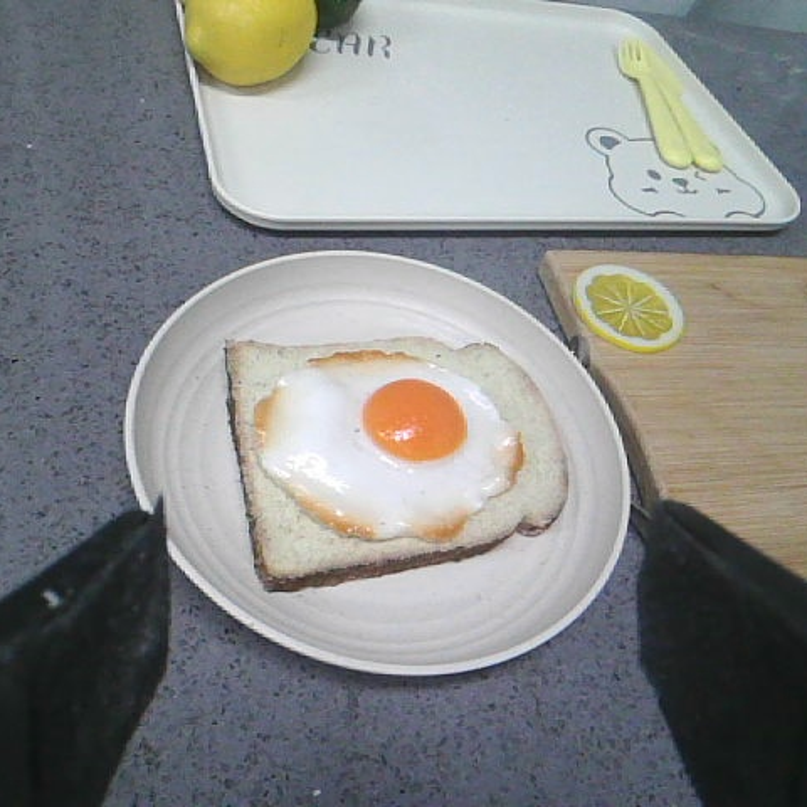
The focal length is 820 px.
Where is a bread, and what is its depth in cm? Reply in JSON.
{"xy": [301, 553], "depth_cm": 29.0}
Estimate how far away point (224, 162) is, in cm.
45.1
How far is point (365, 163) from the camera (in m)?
0.481
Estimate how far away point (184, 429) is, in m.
0.327
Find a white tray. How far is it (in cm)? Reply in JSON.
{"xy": [439, 113], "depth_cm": 54.5}
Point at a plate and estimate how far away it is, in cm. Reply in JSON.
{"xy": [451, 617], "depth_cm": 30.3}
